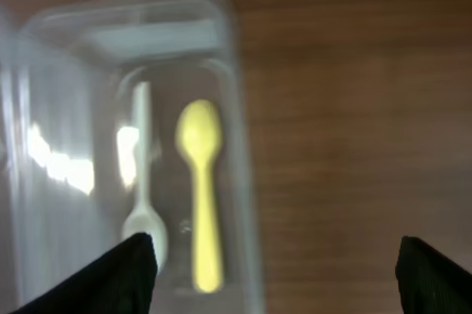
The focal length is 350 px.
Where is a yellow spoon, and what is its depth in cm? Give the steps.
Location: (199, 140)
Endpoints: (198, 100), (200, 291)
Size in the image = √((200 − 198)² + (291 − 100)²) = 191 px
Real size ≈ 16.1 cm
Distance = focal length × real size ÷ size in the image = 350 × 16.1 ÷ 191 = 29.5 cm
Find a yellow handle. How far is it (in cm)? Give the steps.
Location: (207, 238)
Endpoints: (207, 166), (207, 292)
Size in the image = 292 − 166 = 126 px
Real size ≈ 10.4 cm
Distance = focal length × real size ÷ size in the image = 350 × 10.4 ÷ 126 = 28.9 cm
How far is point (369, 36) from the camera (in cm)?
30.8
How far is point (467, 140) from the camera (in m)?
0.301
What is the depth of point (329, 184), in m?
0.302
